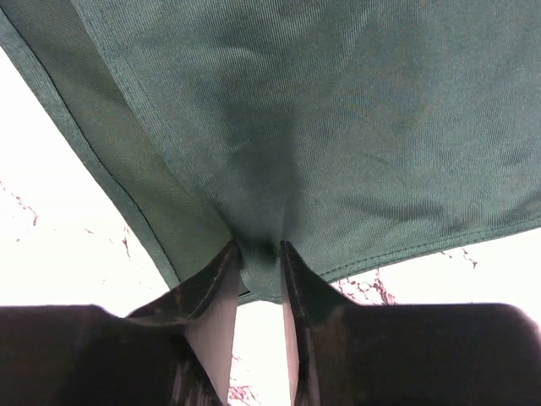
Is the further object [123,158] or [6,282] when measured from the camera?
[6,282]

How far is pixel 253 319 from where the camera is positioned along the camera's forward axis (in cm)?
18.5

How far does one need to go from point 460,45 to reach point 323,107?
0.05 metres

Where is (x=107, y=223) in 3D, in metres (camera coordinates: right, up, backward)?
(-0.073, -0.008, -0.146)

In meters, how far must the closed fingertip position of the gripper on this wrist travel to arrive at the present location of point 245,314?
0.05

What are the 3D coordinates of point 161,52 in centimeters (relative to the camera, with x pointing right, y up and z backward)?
(-3.7, 5.0, -10.9)

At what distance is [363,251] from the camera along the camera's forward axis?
0.526 feet

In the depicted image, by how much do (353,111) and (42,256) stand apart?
0.15 m

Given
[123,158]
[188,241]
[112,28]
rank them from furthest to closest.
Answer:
[188,241]
[123,158]
[112,28]

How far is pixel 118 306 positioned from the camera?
174 millimetres

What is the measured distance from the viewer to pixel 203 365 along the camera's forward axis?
77 mm

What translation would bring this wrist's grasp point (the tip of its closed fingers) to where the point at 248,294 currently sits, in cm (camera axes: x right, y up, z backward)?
(-0.7, -2.6, -2.0)

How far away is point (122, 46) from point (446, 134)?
0.12 m

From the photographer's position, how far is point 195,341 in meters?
0.07

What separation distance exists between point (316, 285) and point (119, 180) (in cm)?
9.1

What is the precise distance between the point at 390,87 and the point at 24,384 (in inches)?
4.91

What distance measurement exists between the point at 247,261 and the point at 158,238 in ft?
0.14

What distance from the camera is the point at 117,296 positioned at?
0.558 feet

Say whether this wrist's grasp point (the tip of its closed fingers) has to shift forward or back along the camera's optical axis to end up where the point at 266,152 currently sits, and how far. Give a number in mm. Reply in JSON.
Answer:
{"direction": "back", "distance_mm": 20}

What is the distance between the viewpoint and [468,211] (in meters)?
0.15

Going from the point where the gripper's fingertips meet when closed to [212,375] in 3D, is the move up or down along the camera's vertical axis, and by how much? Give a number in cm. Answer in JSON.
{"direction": "down", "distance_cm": 2.6}

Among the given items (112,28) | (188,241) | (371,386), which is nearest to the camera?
(371,386)

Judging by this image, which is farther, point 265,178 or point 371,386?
point 265,178

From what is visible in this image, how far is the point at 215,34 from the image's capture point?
10.5cm

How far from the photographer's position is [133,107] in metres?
0.12

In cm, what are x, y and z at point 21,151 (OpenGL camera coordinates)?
(-9.7, 2.0, -12.6)

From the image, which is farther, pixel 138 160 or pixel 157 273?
pixel 157 273
